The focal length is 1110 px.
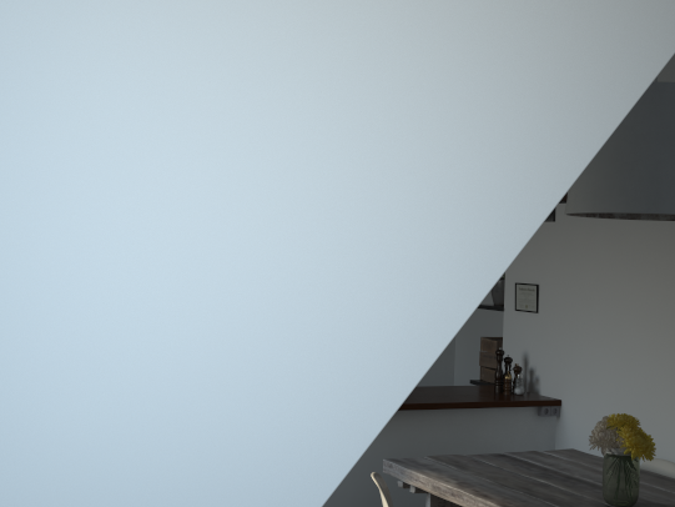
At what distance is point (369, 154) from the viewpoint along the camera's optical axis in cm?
122

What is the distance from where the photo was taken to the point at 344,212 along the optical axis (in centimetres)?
121

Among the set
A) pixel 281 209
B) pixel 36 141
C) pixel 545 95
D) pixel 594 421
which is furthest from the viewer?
pixel 594 421

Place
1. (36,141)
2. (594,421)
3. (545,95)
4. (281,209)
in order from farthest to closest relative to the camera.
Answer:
(594,421) → (545,95) → (281,209) → (36,141)

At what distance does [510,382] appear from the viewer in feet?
22.6

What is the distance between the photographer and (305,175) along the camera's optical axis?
3.90 ft

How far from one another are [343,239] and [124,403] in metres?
0.29

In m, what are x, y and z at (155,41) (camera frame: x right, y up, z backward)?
(-0.18, 0.21, -1.12)

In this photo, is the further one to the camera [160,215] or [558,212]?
[558,212]

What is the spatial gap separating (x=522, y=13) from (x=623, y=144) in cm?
306

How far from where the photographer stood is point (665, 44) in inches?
54.9

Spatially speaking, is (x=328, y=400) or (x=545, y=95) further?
(x=545, y=95)

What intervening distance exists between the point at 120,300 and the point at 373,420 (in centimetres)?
32

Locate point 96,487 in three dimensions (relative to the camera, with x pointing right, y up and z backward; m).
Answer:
(-0.24, -0.23, -1.10)

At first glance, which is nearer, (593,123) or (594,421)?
(593,123)

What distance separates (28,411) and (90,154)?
0.26m

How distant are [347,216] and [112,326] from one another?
11.0 inches

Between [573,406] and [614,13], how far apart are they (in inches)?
217

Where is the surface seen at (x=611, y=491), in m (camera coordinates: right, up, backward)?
(1.10, -0.95, -4.43)

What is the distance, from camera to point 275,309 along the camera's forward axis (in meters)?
1.18

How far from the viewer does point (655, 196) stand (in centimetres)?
415

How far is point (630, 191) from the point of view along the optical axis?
418 centimetres

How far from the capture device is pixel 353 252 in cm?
121
